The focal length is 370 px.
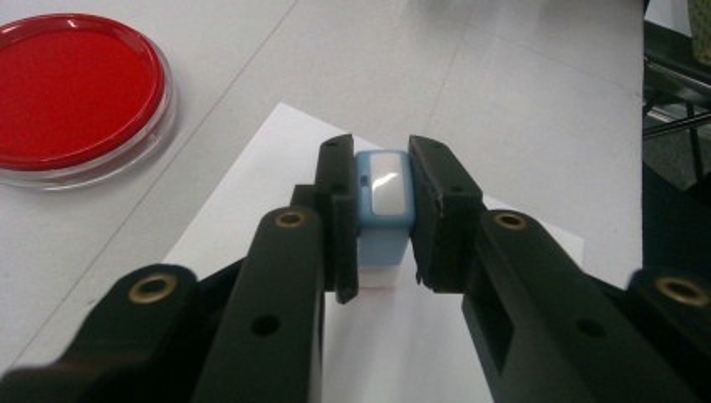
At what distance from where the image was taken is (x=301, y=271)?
64mm

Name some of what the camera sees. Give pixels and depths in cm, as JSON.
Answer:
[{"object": "blue stamp", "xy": [383, 202], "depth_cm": 10.0}, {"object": "paper", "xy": [252, 193], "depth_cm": 14.7}]

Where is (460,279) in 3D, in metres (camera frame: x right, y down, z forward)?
(0.026, 0.019, 0.091)

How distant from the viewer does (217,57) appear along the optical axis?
17.5 cm

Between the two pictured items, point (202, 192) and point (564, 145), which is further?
point (564, 145)

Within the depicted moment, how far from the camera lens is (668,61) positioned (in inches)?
24.93

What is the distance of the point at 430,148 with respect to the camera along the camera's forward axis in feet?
0.347

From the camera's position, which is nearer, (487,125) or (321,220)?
(321,220)

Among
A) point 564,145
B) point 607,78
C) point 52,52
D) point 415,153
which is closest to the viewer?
point 415,153

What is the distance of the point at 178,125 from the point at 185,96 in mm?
16

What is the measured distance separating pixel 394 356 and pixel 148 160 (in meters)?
0.122

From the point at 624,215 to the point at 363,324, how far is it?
13.4 cm

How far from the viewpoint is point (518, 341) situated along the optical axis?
6.1 centimetres

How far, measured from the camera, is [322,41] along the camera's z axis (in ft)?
0.624

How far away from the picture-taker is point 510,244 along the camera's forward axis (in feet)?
0.233

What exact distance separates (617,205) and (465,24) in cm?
12.8

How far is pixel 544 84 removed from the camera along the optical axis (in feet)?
0.656

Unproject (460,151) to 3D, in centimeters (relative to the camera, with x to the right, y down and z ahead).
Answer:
(4.9, -2.3, 17.1)
